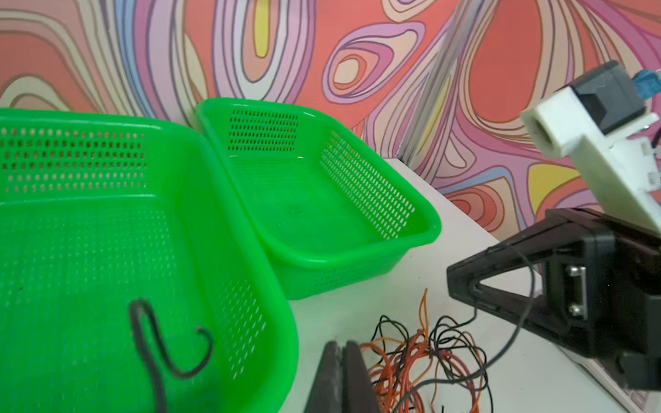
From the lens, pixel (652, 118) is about 16 cm away.
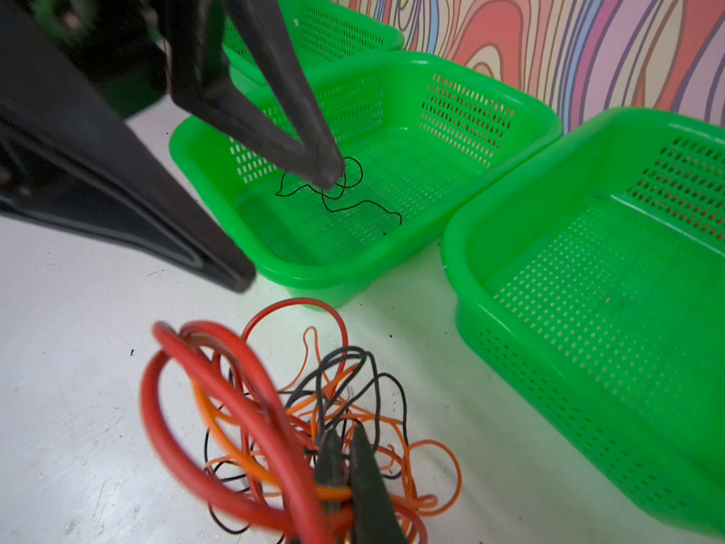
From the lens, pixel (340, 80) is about 40 cm away.
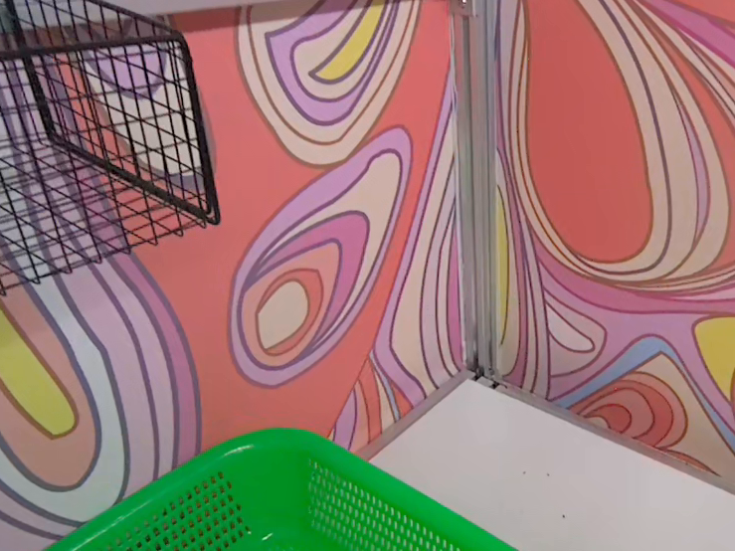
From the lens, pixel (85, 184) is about 55 cm away.
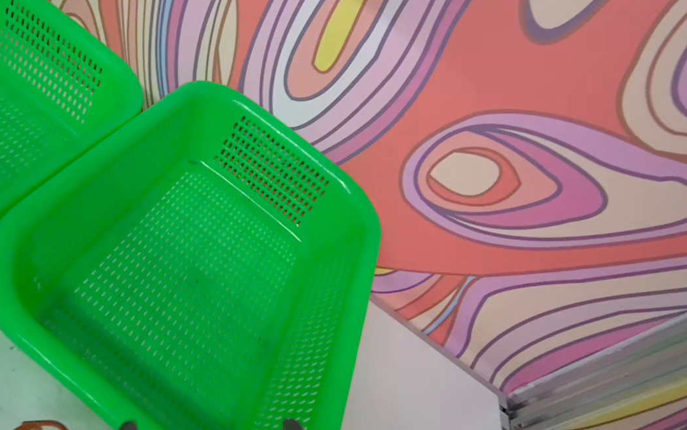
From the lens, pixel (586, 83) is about 48 cm away.
